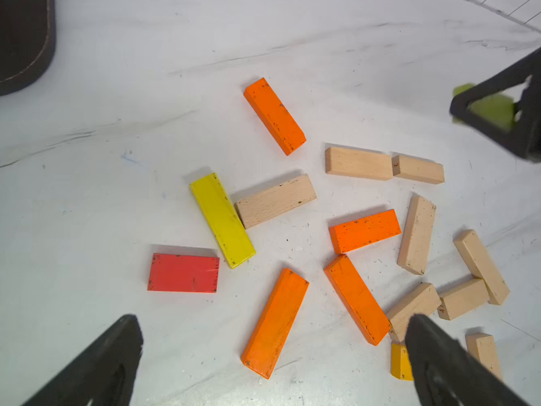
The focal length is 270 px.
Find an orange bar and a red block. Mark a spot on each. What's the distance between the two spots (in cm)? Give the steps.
Orange bar: at (273, 327), depth: about 26.4 cm
Red block: at (178, 273), depth: about 25.2 cm
Difference across the image: about 10.2 cm
Depth difference = 26.4 - 25.2 = 1.2 cm
Straight-line distance = sqrt(difference across the image^2 + depth difference^2) = sqrt(10.2^2 + 1.2^2) = 10.3 cm
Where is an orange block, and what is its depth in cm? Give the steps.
Location: (262, 99)
Edge pixels: (252, 84), (297, 147)
Span in pixels = sqrt((297 - 252)^2 + (147 - 84)^2) = 77 px
Actual span: about 8.7 cm
Depth = focal length * actual span / span in pixels = 270 * 8.7 / 77 = 30.5 cm
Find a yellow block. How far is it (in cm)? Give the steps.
Location: (208, 191)
Edge pixels: (202, 177), (243, 261)
Span in pixels = sqrt((243 - 202)^2 + (261 - 177)^2) = 93 px
Actual span: about 8.9 cm
Depth = focal length * actual span / span in pixels = 270 * 8.9 / 93 = 25.8 cm
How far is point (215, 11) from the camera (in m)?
0.348
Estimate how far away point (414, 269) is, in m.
0.331
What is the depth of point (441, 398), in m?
0.076
